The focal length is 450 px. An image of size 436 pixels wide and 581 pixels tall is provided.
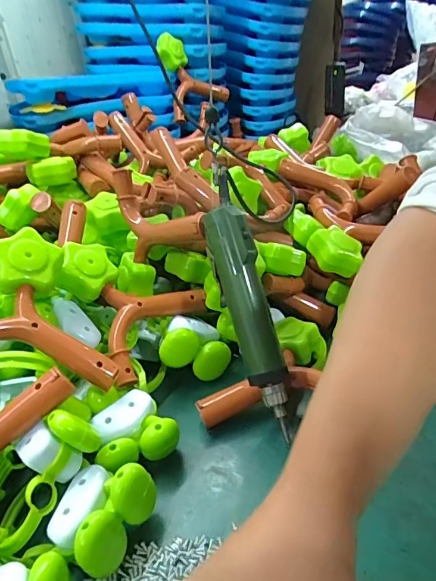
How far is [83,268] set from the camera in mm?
493

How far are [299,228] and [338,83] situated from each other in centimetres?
64.8

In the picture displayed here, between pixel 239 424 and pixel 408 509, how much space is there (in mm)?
179

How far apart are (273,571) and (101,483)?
0.804 ft

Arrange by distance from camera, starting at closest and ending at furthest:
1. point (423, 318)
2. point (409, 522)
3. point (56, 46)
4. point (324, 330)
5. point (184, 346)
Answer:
point (423, 318)
point (409, 522)
point (184, 346)
point (324, 330)
point (56, 46)

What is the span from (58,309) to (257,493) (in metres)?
0.28

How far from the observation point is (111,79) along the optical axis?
2.697 ft

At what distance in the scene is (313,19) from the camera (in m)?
1.06

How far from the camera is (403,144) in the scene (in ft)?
3.18

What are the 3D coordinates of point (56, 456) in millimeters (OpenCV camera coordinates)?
(-134, 139, 374)

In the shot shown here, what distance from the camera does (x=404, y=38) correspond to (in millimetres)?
1262

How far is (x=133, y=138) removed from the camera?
752 mm

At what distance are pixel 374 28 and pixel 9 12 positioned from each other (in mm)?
916

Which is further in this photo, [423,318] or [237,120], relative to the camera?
[237,120]

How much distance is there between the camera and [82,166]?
0.69 m

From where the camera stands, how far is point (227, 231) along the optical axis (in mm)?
470

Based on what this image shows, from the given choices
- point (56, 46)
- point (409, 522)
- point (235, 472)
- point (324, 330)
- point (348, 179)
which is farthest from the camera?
point (56, 46)

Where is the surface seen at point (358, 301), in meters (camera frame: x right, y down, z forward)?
(0.079, 0.006, 0.253)

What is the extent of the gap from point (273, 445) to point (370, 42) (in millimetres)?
1255

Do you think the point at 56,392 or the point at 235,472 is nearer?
the point at 56,392

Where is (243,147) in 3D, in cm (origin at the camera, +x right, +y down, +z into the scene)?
(5.2, -29.2, 91.6)

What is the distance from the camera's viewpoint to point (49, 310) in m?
0.47

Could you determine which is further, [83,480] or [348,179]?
[348,179]
